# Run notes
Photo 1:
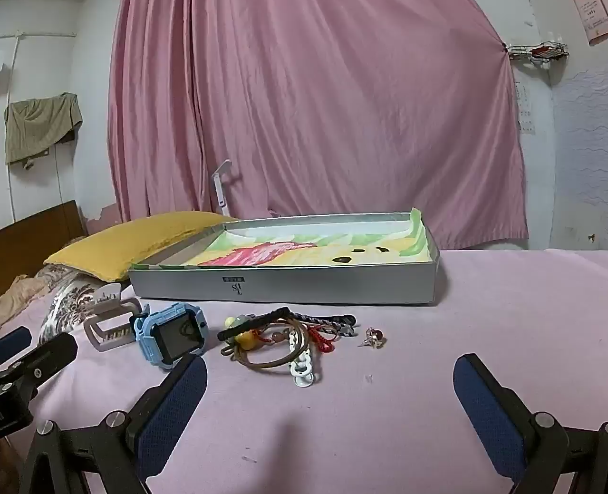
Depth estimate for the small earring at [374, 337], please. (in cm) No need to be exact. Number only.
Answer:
20
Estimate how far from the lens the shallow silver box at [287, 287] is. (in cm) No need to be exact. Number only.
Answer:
26
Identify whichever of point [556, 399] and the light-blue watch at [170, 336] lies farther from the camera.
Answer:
light-blue watch at [170, 336]
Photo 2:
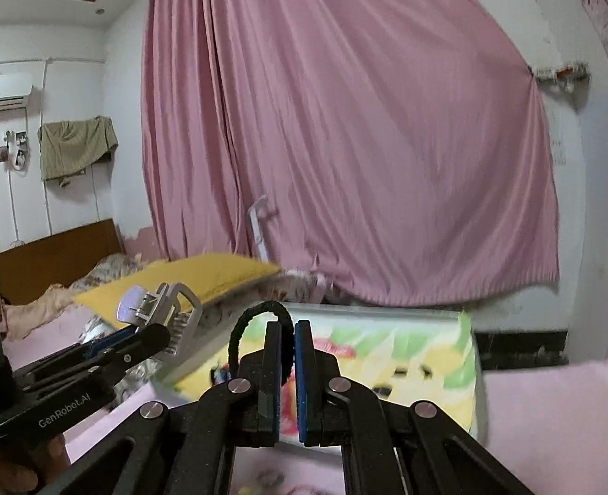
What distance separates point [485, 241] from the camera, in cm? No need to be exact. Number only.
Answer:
109
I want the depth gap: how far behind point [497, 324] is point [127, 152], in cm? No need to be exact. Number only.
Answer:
85
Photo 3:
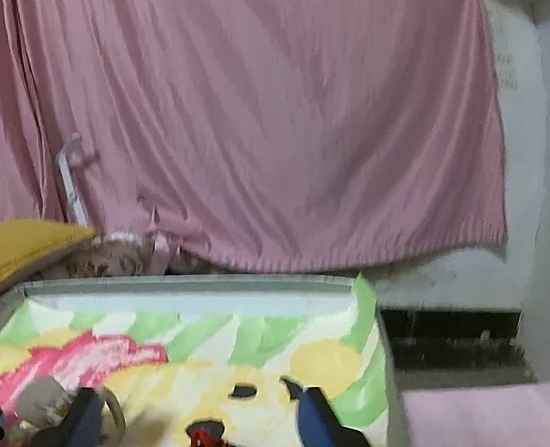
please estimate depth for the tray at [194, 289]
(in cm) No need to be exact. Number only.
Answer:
32
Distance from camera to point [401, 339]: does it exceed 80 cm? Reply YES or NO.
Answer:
YES
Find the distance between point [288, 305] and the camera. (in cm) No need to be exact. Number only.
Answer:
30
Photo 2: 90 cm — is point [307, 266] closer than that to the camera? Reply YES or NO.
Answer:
NO
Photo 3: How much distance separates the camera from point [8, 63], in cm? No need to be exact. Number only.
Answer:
113
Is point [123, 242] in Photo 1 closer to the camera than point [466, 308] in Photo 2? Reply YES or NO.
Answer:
YES
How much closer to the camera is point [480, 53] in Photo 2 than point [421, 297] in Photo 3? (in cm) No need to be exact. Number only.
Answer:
49
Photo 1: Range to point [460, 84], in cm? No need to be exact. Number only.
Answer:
104
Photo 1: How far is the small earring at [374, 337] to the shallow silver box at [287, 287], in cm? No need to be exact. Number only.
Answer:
9
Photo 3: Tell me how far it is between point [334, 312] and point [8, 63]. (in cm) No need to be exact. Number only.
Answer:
156
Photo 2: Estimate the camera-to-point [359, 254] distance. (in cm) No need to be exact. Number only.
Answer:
140
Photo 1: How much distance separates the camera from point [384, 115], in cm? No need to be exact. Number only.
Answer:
120
